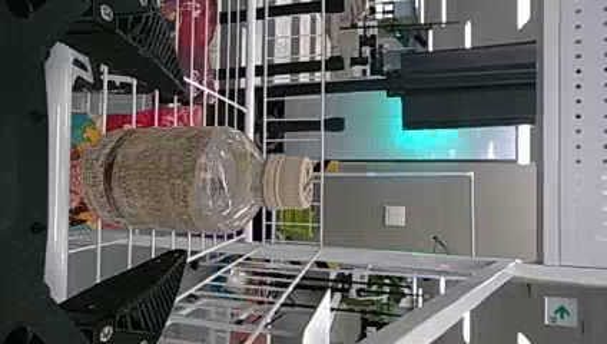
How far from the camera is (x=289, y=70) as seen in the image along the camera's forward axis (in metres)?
1.632

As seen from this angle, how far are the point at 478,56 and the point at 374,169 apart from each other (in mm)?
936

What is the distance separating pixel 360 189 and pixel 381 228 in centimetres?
27.7

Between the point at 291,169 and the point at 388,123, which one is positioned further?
the point at 388,123

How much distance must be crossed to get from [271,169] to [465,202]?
1936mm

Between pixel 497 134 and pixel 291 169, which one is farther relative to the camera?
pixel 497 134

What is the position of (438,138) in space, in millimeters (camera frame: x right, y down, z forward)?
(828, -205, 1966)

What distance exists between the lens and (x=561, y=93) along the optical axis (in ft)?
1.079

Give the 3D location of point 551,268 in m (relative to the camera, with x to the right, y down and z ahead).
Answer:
(0.259, 0.104, 0.328)

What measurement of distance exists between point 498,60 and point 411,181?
0.877m

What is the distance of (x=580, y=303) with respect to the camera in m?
2.395

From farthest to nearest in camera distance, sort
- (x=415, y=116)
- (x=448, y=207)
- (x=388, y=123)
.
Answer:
(x=388, y=123)
(x=448, y=207)
(x=415, y=116)

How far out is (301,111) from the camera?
219.9cm

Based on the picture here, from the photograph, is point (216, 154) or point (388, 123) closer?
point (216, 154)

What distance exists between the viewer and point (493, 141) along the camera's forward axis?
1.891 meters

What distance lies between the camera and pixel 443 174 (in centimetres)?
187.6

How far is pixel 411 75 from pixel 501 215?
3.640 feet

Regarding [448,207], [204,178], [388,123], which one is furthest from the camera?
[388,123]

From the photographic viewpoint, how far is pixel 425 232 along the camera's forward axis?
6.180ft

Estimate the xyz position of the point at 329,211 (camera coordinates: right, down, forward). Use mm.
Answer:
(144, 269, 2055)

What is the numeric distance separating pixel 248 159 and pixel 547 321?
10.807 ft

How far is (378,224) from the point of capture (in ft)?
6.443

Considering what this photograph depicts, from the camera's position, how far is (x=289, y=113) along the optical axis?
86.61 inches
